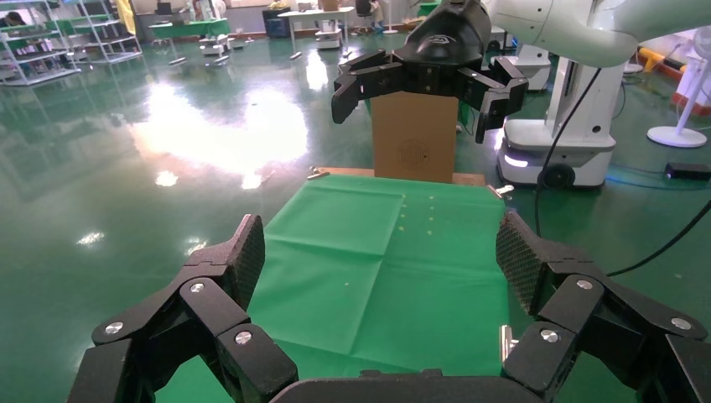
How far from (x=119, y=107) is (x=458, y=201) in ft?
13.60

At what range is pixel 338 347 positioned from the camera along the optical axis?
2.100 ft

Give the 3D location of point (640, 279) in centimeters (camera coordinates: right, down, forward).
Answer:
(124.7, 32.2, 158.8)

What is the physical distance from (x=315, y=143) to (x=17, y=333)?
2166 millimetres

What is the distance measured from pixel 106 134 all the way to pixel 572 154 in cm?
375.6

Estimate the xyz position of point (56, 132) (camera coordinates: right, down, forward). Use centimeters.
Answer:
(-280.8, -69.0, 338.4)

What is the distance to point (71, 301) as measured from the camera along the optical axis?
1.73m

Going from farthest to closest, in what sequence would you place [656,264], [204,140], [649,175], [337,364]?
[204,140] > [649,175] > [656,264] > [337,364]

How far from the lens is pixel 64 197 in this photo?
2474 millimetres

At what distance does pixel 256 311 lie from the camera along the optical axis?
2.313 feet

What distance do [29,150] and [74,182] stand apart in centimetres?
89.1

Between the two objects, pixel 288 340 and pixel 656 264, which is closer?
pixel 288 340

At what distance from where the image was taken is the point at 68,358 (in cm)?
148.7

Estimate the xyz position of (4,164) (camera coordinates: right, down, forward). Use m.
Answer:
(-2.791, -0.332, 2.873)

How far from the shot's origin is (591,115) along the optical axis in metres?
1.97

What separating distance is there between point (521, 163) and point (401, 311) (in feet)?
5.69

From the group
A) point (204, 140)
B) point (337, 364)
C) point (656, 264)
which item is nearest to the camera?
point (337, 364)

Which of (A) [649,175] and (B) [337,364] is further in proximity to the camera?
(A) [649,175]

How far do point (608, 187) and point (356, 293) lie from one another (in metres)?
2.12

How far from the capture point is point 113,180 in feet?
8.72

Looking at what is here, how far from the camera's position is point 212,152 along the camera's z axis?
2.97 meters

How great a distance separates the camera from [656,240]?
1.78 meters
